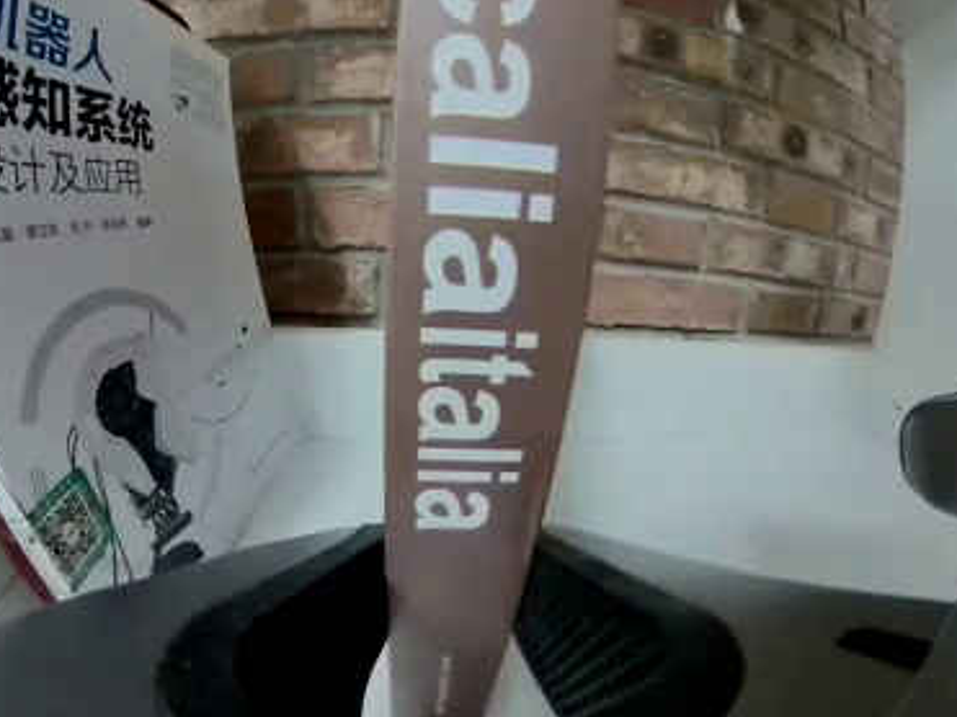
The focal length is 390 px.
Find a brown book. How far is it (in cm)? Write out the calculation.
Pixel: (478, 264)
Edge pixels: (392, 242), (590, 254)
Span in the image = sqrt((590 - 392)^2 + (254 - 242)^2) = 198 px
Physical span ≈ 2.9 cm
Distance from the camera = focal length * physical span / span in the image = 390 * 2.9 / 198 = 5.7 cm
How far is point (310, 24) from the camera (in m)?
0.260
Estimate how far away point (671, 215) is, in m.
0.317
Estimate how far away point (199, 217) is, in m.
0.179
